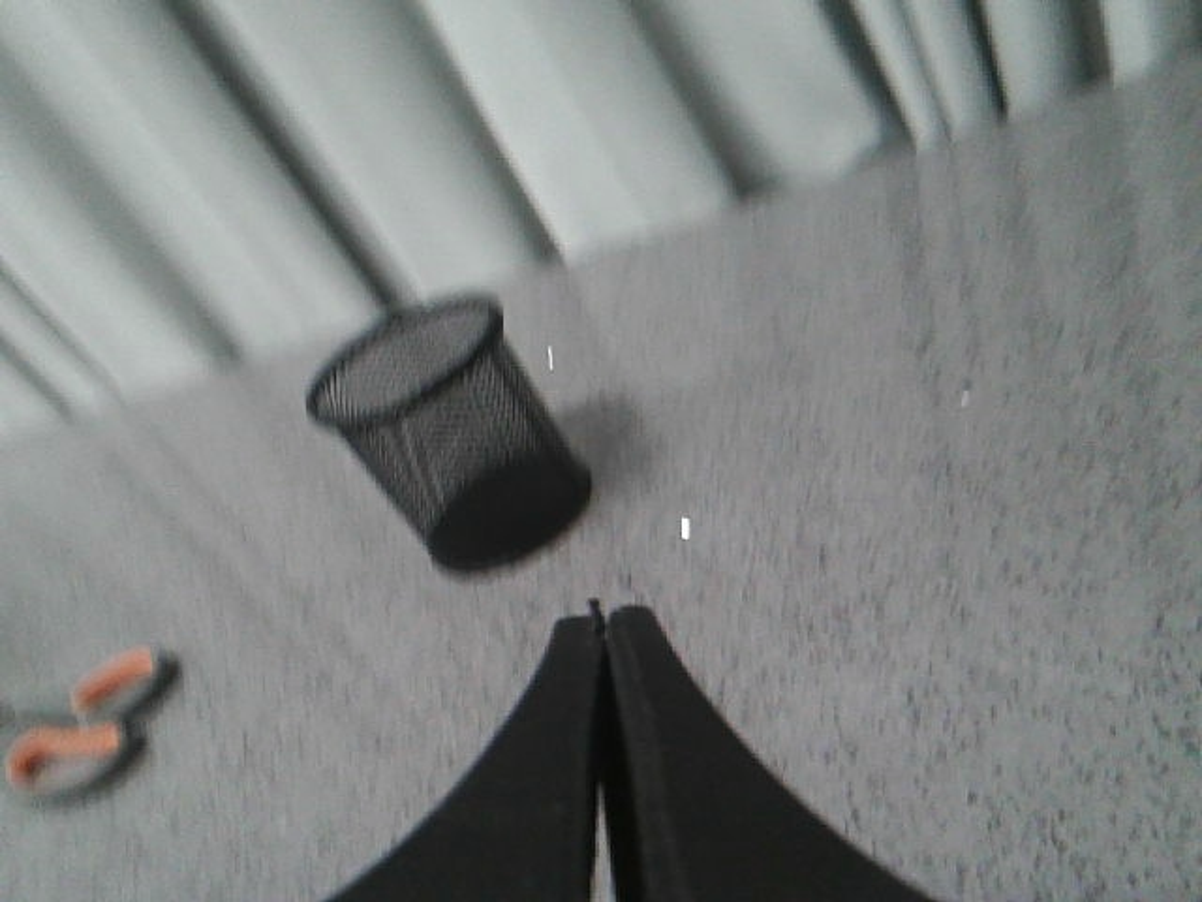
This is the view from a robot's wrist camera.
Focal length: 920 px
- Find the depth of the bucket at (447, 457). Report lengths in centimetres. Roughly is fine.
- 36 cm
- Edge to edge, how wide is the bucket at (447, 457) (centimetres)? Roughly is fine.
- 7 cm
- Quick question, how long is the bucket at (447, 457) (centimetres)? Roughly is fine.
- 12 cm
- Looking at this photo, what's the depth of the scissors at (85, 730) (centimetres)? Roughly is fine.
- 42 cm
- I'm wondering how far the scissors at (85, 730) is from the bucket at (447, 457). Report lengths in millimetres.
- 224 mm
